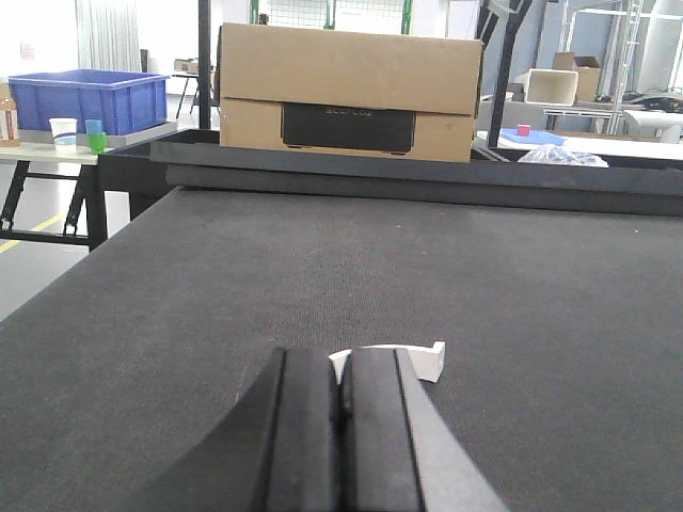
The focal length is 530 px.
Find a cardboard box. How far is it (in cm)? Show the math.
Position in the image: (318, 91)
Opposite edges: (221, 84), (475, 101)
Apparent span = sqrt((475 - 221)^2 + (101 - 84)^2) = 255 px
Actual span: about 46.0 cm
Distance from the camera = focal length * actual span / apparent span = 530 * 46.0 / 255 = 95.6 cm
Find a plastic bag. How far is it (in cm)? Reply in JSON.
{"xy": [549, 154], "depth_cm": 175.7}
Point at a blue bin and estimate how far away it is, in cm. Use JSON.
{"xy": [124, 98], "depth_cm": 157.1}
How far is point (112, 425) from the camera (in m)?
0.35
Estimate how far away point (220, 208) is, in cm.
86.0
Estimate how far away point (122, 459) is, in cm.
32.2
